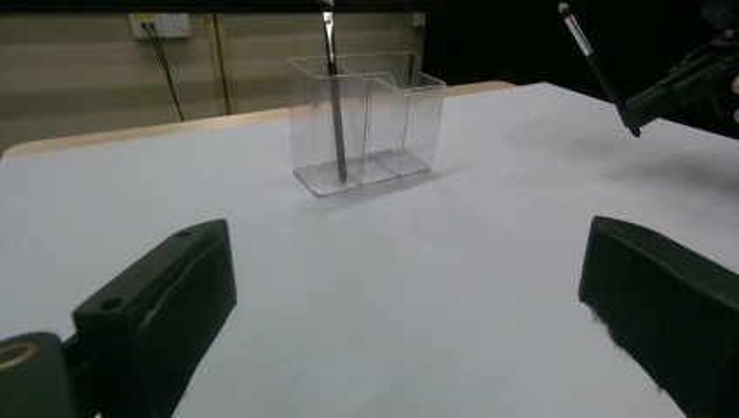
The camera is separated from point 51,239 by 25.6 centimeters.
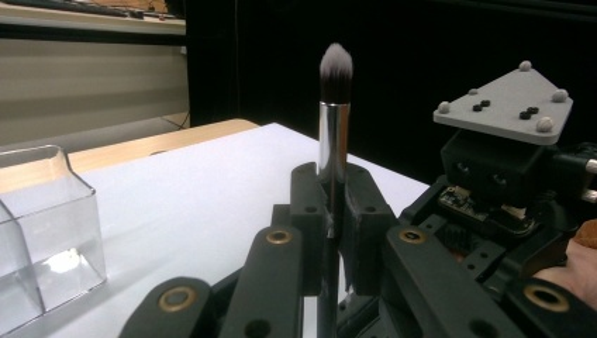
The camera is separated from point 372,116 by 114.9 centimeters.
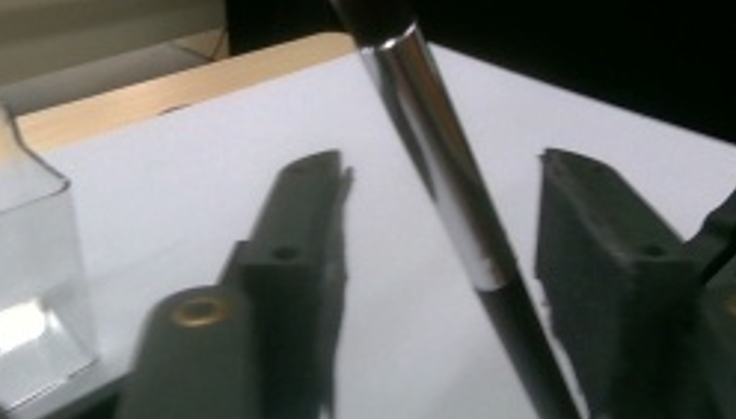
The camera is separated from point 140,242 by 34.2 centimeters.
